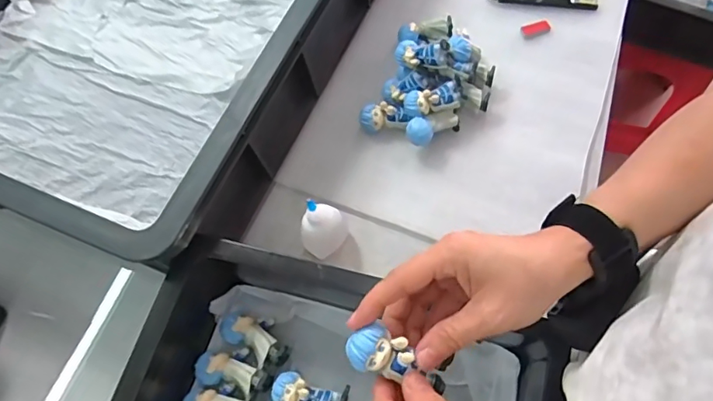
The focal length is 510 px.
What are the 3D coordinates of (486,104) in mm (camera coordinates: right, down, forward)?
(141, -103, 525)

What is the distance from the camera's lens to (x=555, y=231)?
1.001ft

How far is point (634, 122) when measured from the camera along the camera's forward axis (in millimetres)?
1182

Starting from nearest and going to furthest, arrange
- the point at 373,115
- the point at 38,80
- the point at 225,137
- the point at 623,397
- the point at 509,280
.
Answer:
the point at 623,397 → the point at 509,280 → the point at 225,137 → the point at 373,115 → the point at 38,80

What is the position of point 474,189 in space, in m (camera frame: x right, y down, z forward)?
(0.123, -0.012, 0.511)

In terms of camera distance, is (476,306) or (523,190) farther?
(523,190)

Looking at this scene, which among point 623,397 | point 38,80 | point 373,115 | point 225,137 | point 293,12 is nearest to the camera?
point 623,397

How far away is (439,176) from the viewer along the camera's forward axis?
51.8 centimetres

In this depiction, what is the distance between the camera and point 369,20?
604 millimetres

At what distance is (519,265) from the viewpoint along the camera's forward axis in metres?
0.287

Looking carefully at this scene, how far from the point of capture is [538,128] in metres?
0.531

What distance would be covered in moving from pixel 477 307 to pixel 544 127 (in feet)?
1.012

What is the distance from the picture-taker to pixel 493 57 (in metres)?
0.567

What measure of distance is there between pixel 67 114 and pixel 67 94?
25 millimetres

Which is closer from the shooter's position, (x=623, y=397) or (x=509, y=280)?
(x=623, y=397)

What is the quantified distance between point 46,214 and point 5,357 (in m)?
0.172

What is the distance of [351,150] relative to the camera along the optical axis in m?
0.542

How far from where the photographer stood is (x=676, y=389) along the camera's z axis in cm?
22.7

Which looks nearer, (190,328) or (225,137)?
(225,137)

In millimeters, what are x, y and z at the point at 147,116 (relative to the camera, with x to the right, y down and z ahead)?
(-217, -92, 570)

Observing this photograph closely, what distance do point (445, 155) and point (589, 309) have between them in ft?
0.809

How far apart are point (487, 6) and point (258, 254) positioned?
40.2cm

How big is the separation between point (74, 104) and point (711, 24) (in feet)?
2.956
